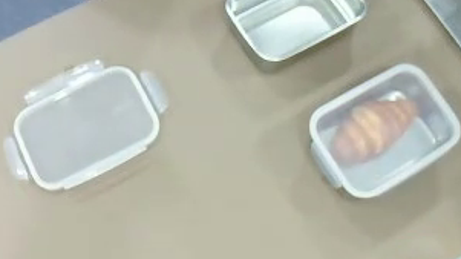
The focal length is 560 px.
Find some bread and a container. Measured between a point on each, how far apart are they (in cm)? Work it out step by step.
Bread: pixel (374, 126), depth ≈ 72.0 cm
Container: pixel (432, 134), depth ≈ 75.1 cm
Offset in the image plane ≈ 9.7 cm
Depth offset = 75.1 - 72.0 = 3.1 cm
Total distance = sqrt(offset in the image plane^2 + depth offset^2) = sqrt(9.7^2 + 3.1^2) = 10.2 cm
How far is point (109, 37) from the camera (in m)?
0.799
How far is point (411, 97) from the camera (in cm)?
75.8
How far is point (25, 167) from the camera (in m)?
0.724
